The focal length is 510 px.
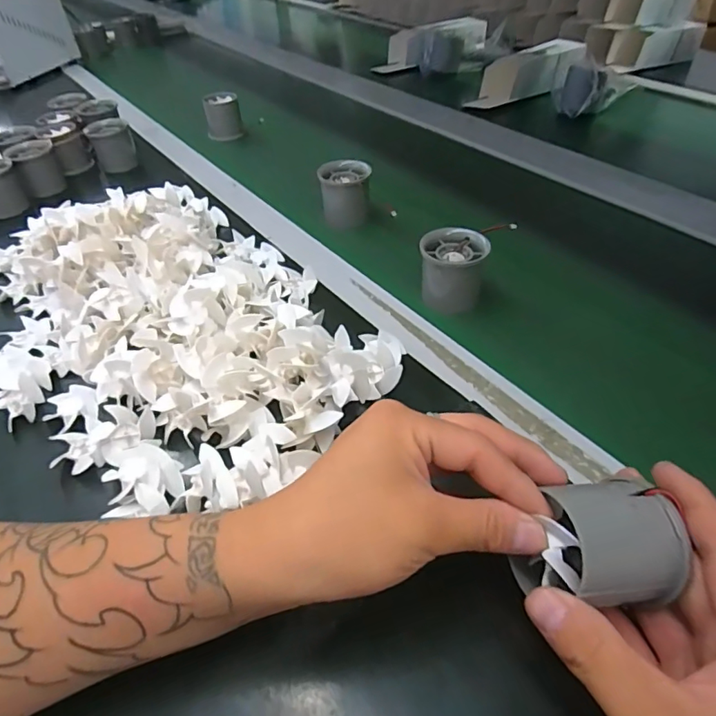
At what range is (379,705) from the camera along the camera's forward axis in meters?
0.239

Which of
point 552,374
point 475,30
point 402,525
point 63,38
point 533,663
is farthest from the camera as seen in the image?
point 63,38

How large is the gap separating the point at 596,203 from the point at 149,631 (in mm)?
602

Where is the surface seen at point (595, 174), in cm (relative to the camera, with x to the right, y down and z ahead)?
(29.6, -22.9, 65.0)

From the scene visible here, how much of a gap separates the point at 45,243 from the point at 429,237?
351mm

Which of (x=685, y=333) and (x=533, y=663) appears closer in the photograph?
(x=533, y=663)

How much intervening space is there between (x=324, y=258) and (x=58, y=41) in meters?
1.018

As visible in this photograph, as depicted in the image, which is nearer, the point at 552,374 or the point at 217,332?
the point at 217,332

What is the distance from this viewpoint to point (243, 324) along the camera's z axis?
1.258 ft

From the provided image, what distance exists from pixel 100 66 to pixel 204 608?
1336 mm

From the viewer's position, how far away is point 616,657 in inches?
7.02

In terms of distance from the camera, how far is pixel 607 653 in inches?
7.10

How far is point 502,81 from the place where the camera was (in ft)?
2.636

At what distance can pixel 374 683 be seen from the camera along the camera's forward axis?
0.246 metres

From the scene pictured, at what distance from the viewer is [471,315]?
441mm

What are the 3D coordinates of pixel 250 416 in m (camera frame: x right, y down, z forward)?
(-0.072, 0.039, 0.342)

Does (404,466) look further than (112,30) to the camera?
No

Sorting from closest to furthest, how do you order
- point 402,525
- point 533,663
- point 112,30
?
point 402,525, point 533,663, point 112,30

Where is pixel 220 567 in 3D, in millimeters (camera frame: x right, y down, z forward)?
(-57, 87, 211)

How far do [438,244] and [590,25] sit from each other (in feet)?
2.476

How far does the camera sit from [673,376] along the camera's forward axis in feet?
1.411

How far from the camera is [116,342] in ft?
1.315

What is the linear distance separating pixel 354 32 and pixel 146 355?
1.366 meters
